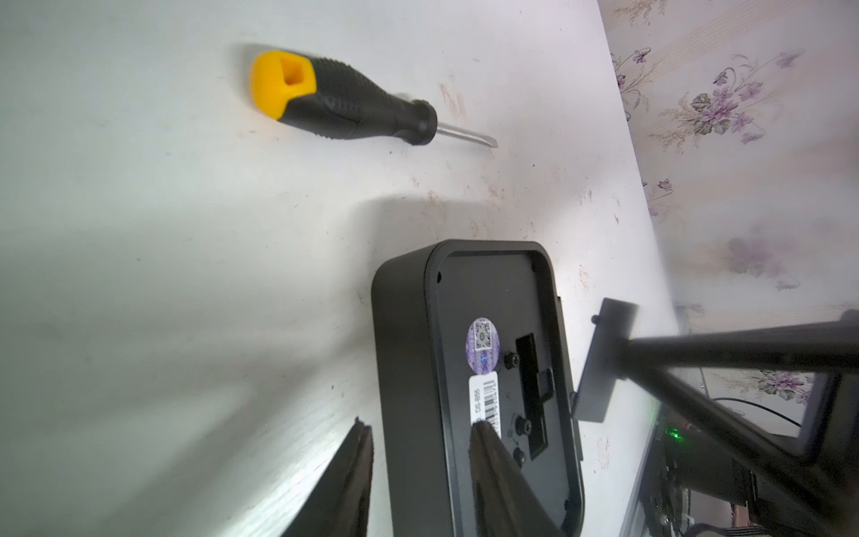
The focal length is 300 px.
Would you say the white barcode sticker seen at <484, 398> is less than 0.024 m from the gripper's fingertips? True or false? false
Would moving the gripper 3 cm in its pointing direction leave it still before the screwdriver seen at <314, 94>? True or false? true
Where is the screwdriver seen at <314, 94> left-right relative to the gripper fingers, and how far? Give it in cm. left by 4 cm
